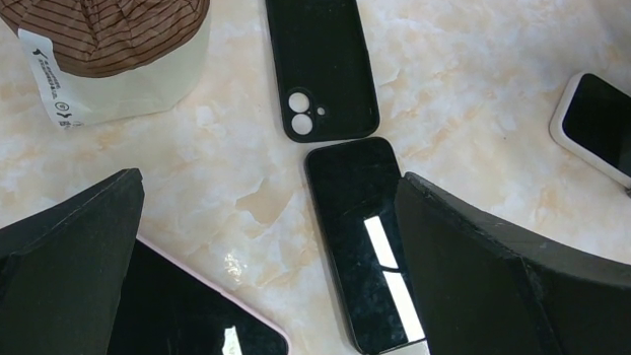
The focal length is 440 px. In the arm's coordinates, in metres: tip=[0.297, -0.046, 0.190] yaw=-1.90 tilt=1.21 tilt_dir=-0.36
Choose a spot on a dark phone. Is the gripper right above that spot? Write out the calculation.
Dark phone: at (617, 129)
Going straight down, the gripper lands at: (239, 235)
Offset right in the image ≈ 0.320 m
Offset up in the image ≈ 0.091 m
Image right, in the arm's axes = (cos(yaw), sin(yaw)) = (cos(-1.90), sin(-1.90)) = (-0.323, -0.946)
Image up, in the arm's axes = (-sin(yaw), cos(yaw)) = (0.946, -0.323)
Move = offset right * image right + offset up * image up = 0.320 * (-0.323, -0.946) + 0.091 * (0.946, -0.323) = (-0.017, -0.332) m
Target = tip + move = (0.297, -0.046) + (-0.017, -0.332) = (0.280, -0.378) m
Length of the move = sqrt((-0.017)^2 + (-0.332)^2) = 0.332 m
Lined up (within 0.02 m)? 0.332 >= 0.02, so no
